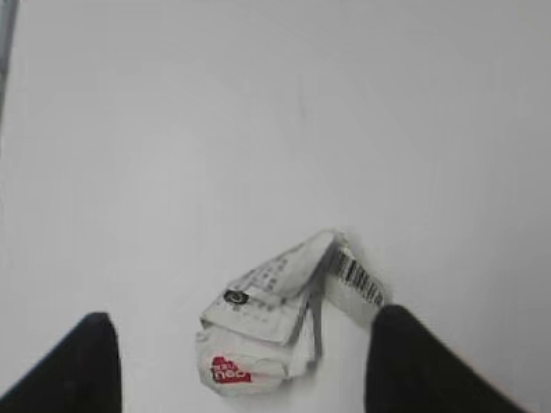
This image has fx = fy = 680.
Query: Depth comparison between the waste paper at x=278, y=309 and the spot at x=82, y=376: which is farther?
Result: The waste paper at x=278, y=309 is further away.
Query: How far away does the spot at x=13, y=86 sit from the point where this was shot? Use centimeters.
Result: Somewhere near 31.5 centimeters.
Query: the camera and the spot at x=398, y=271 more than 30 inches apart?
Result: no
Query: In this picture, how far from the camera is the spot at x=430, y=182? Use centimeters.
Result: Roughly 28.8 centimeters.
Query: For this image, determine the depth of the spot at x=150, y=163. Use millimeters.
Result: 300 millimeters, roughly.
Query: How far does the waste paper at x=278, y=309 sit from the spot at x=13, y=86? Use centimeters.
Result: Looks like 16.3 centimeters.
